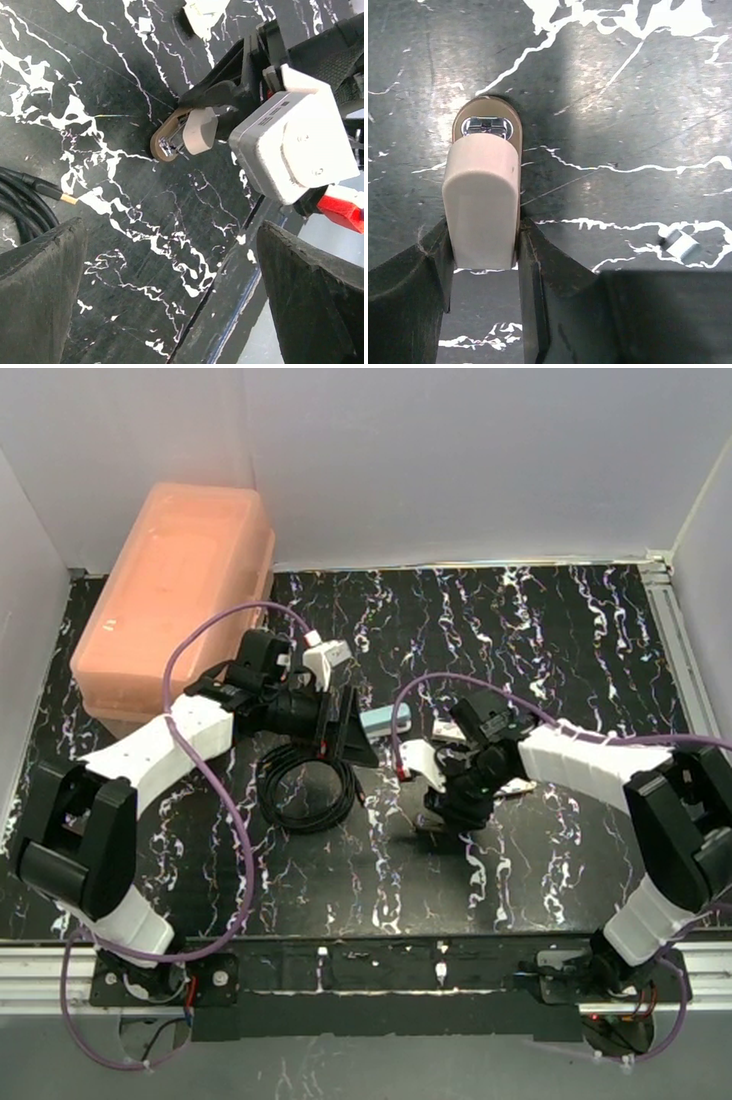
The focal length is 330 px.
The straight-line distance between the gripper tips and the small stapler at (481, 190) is 5 cm.
